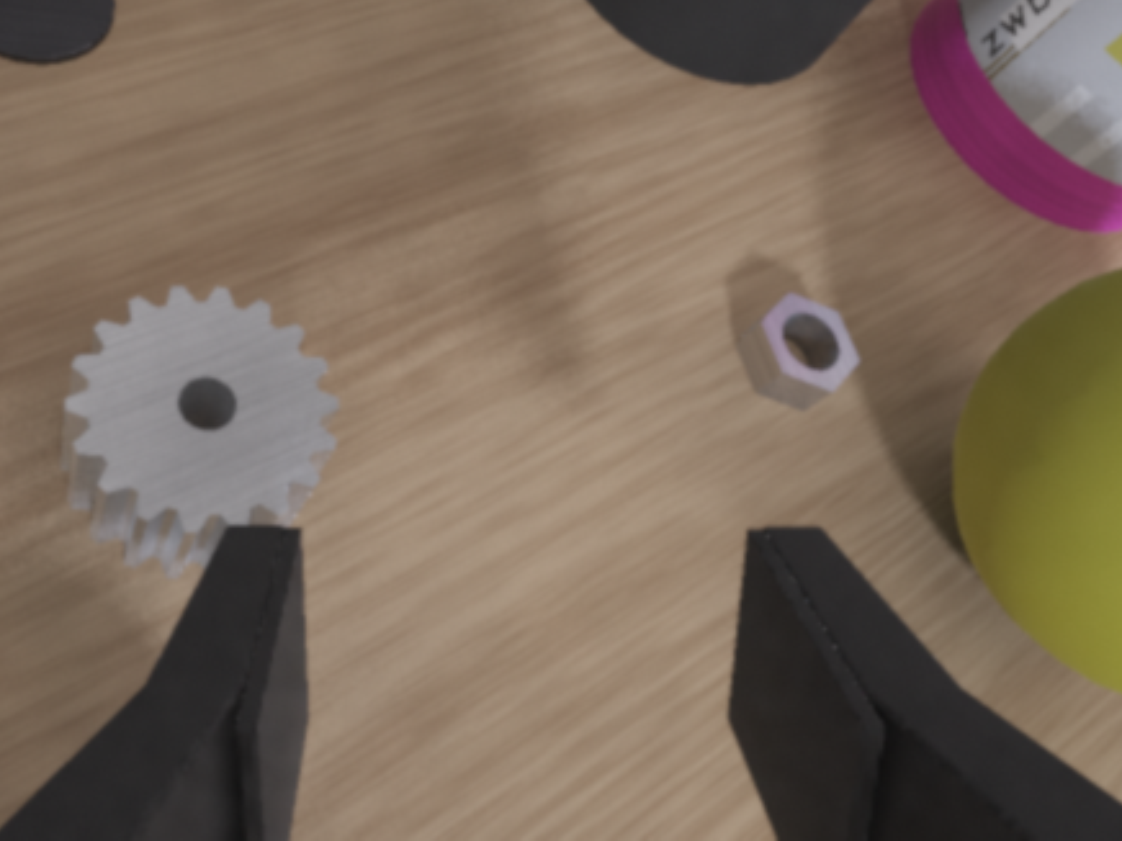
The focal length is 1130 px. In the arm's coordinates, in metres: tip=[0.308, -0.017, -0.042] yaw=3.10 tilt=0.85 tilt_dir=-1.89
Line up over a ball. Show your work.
Ball: pixel (1115, 479)
Spot straight below the gripper: (415, 690)
Gap right in the picture ~ 0.079 m
Gap up in the picture ~ 0.023 m
Picture right, in the arm's axes = (cos(yaw), sin(yaw)) = (cos(3.10), sin(3.10)) = (-0.999, 0.042)
Picture up, in the arm's axes = (-sin(yaw), cos(yaw)) = (-0.042, -0.999)
Move = gap right * picture right + gap up * picture up = 0.079 * (-0.999, 0.042) + 0.023 * (-0.042, -0.999) = (-0.080, -0.020) m
Goal = tip + move = (0.308, -0.017) + (-0.080, -0.020) = (0.228, -0.037) m
Length of the move = sqrt((-0.080)**2 + (-0.020)**2) = 0.082 m
Lined up already (within 0.02 m)? 0.082 >= 0.02, so no
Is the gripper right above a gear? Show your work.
Gear: pixel (183, 461)
Spot straight below the gripper: (415, 690)
Gap right in the picture ~ -0.035 m
Gap up in the picture ~ 0.021 m
Picture right, in the arm's axes = (cos(yaw), sin(yaw)) = (cos(3.10), sin(3.10)) = (-0.999, 0.042)
Picture up, in the arm's axes = (-sin(yaw), cos(yaw)) = (-0.042, -0.999)
Move = gap right * picture right + gap up * picture up = -0.035 * (-0.999, 0.042) + 0.021 * (-0.042, -0.999) = (0.034, -0.022) m
Goal = tip + move = (0.308, -0.017) + (0.034, -0.022) = (0.342, -0.039) m
Length of the move = sqrt(0.034**2 + (-0.022)**2) = 0.040 m
Lined up (within 0.02 m)? 0.040 >= 0.02, so no
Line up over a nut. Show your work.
Nut: pixel (811, 340)
Spot straight below the gripper: (415, 690)
Gap right in the picture ~ 0.069 m
Gap up in the picture ~ 0.063 m
Picture right, in the arm's axes = (cos(yaw), sin(yaw)) = (cos(3.10), sin(3.10)) = (-0.999, 0.042)
Picture up, in the arm's axes = (-sin(yaw), cos(yaw)) = (-0.042, -0.999)
Move = gap right * picture right + gap up * picture up = 0.069 * (-0.999, 0.042) + 0.063 * (-0.042, -0.999) = (-0.072, -0.060) m
Goal = tip + move = (0.308, -0.017) + (-0.072, -0.060) = (0.236, -0.077) m
Length of the move = sqrt((-0.072)**2 + (-0.060)**2) = 0.094 m
Lined up already (within 0.02 m)? 0.094 >= 0.02, so no
